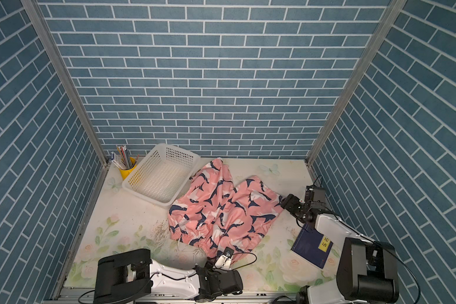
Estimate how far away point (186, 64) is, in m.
0.86
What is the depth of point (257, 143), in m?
1.17
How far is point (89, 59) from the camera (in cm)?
84.7
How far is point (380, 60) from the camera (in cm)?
79.6
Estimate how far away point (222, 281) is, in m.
0.62
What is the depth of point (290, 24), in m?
0.76
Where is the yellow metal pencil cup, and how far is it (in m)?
(124, 173), 1.064 m
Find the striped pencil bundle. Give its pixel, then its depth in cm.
(127, 162), 106.9 cm
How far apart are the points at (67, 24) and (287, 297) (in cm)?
122.6
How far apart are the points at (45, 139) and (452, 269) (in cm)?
130.6
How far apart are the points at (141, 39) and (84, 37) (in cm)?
20.8
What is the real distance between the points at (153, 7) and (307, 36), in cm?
55.7
